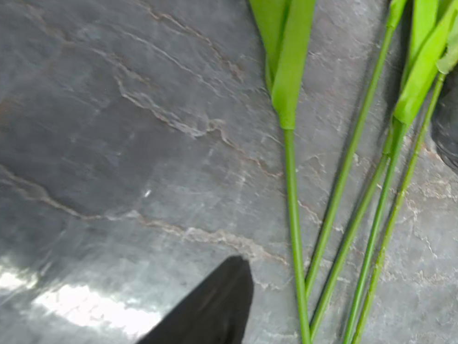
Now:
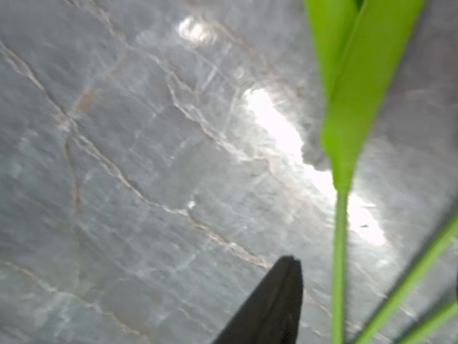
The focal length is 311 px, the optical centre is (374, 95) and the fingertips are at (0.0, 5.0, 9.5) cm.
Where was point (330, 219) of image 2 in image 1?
[276, 169]
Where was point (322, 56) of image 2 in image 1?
[266, 31]
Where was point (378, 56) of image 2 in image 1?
[304, 24]
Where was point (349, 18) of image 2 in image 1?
out of view
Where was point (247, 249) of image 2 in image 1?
[206, 228]
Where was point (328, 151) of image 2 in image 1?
[275, 107]
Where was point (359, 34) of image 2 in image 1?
[294, 10]
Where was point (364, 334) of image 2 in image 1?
[313, 266]
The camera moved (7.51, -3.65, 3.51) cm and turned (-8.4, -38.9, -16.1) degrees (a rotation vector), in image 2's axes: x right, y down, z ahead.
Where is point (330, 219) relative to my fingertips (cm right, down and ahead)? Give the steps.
Same point in image 1: (276, 169)
Lens distortion: small
With the camera's turn undone = (276, 169) rotated by (8.4, 38.9, 16.1) degrees = (483, 122)
Disparity in x = 483 - 330 = 153 px
Pixels from centre = 483 - 374 = 109 px
Depth = (focal length * move right - pixels from centre * move ahead) / disparity = (311 * 7.51 - 109 * 3.51) / 153 = (2335.61 - 382.59) / 153 = 1953.02 / 153 = 12.8 cm
Right of the camera: about -1.8 cm
Down from the camera: about 4.8 cm
From the fingertips = (right, down, depth) - fingertips = (-1.8, 4.8, 12.8) - (0.0, 5.0, 9.5) = (-1.8, -0.2, 3.3) cm
If I closed now, would that point be between the fingertips? no
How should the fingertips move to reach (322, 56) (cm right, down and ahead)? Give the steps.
Same point in image 1: (266, 31)
Lens distortion: small
With the camera's turn undone = (266, 31) rotated by (8.4, 38.9, 16.1) degrees = (515, -20)
Disparity in x = 515 - 322 = 193 px
Pixels from centre = 515 - 374 = 141 px
Depth = (focal length * move right - pixels from centre * move ahead) / disparity = (311 * 7.51 - 141 * 3.51) / 193 = (2335.61 - 494.91) / 193 = 1840.7 / 193 = 9.5 cm
Right of the camera = (x - centre x) * depth / focal length = (322 - 374) * 9.5 / 311 = -1.6 cm
Down from the camera = (y - centre y) * depth / focal length = (56 - 95) * 9.5 / 311 = -1.2 cm
From the fingertips = (right, down, depth) - fingertips = (-1.6, -1.2, 9.5) - (0.0, 5.0, 9.5) = (-1.6, -6.2, 0.0) cm
If I closed now, would that point be between the fingertips? no
